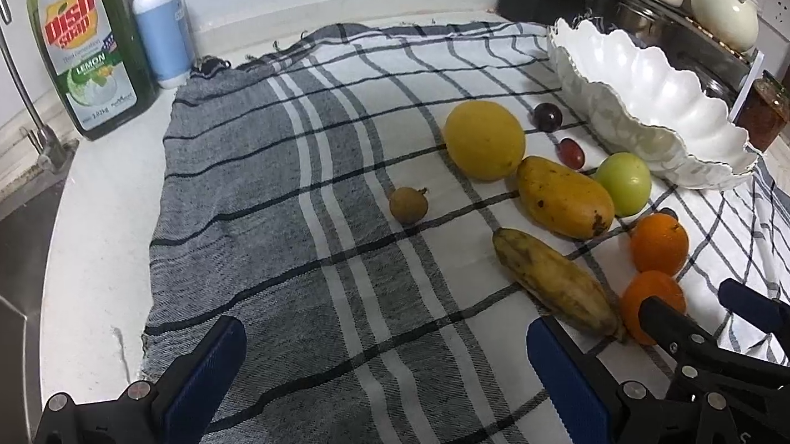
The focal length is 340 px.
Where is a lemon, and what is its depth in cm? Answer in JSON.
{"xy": [484, 138], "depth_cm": 20.7}
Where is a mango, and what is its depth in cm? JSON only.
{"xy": [561, 198], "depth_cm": 19.2}
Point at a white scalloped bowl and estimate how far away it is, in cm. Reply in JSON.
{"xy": [647, 108], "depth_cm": 33.2}
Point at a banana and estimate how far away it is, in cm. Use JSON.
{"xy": [573, 296], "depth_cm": 16.0}
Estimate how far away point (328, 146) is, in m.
0.26
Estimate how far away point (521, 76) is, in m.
0.35
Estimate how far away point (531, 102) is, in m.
0.32
